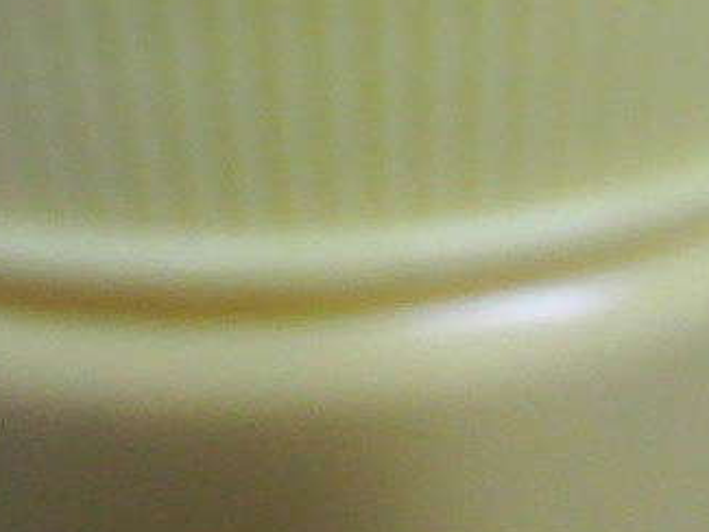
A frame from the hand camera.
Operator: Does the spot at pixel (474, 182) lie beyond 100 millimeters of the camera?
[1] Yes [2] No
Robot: 2
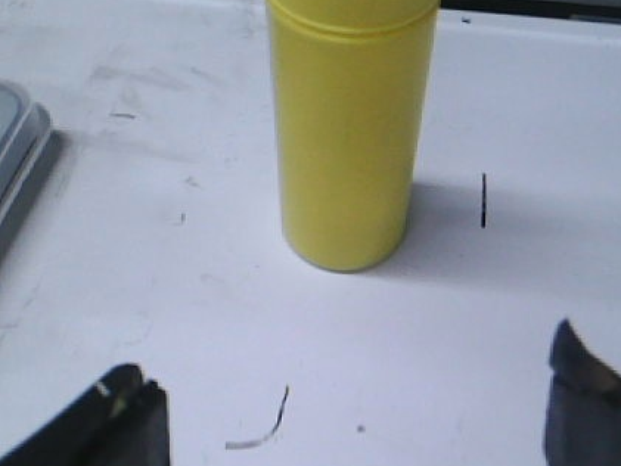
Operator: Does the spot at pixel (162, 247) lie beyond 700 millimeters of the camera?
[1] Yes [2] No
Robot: 2
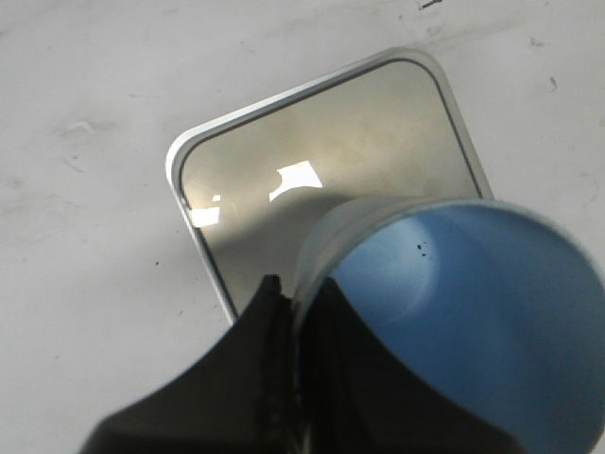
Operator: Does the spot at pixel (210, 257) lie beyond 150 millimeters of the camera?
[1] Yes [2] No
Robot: 1
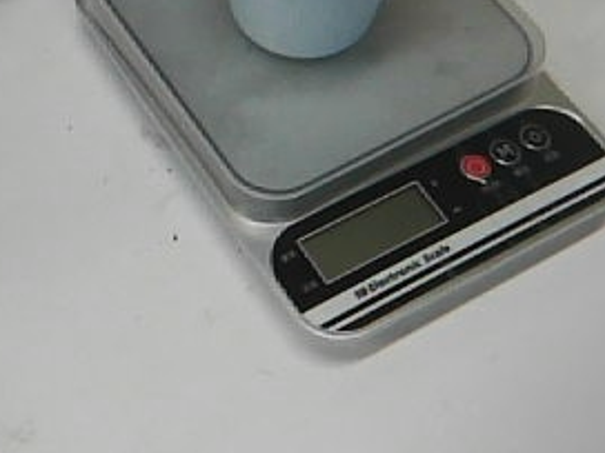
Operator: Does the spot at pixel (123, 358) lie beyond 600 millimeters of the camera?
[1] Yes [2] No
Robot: 2
